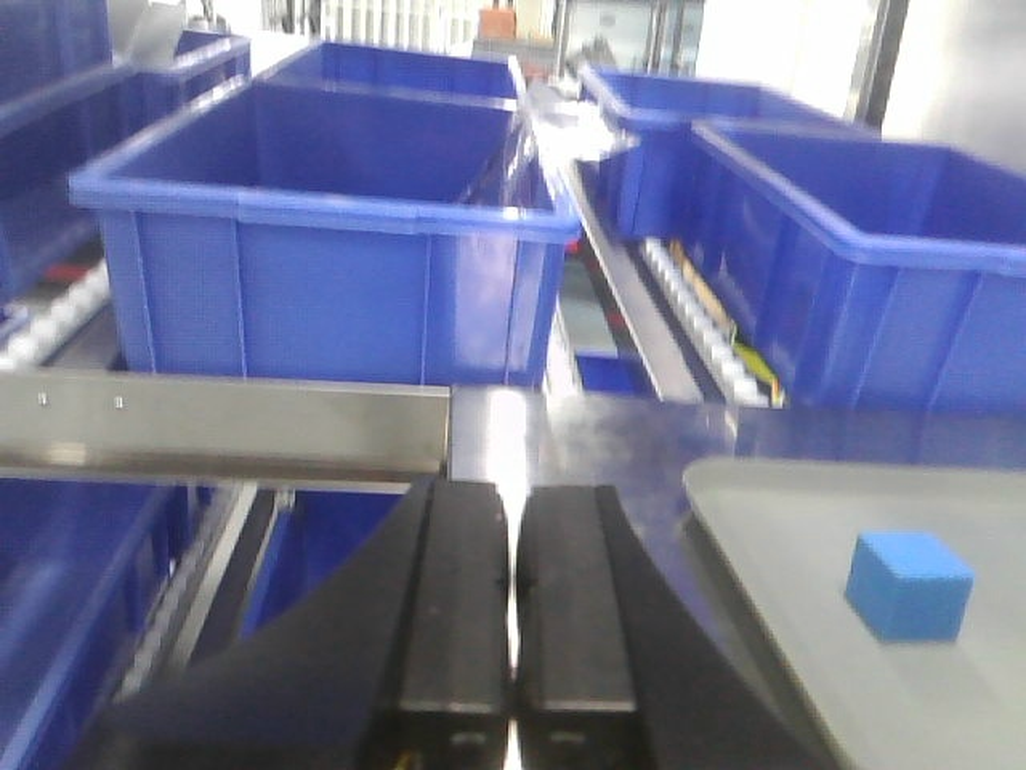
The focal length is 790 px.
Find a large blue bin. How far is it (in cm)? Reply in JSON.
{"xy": [643, 188], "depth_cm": 103.1}
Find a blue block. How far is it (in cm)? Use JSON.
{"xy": [909, 586], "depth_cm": 33.5}
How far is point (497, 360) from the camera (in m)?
0.61
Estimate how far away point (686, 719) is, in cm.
7.0
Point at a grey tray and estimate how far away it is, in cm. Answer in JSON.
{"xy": [935, 705], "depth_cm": 31.3}
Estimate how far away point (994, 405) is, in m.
0.65
